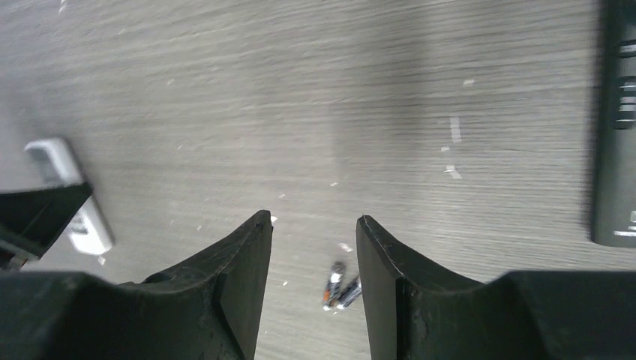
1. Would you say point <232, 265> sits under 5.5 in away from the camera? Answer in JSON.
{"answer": true}
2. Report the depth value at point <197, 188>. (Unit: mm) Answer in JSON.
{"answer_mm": 283}
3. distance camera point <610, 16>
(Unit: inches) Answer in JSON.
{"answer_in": 5.2}
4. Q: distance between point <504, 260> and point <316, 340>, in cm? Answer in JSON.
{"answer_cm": 18.2}
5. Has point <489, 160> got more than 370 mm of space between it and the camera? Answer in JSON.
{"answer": false}
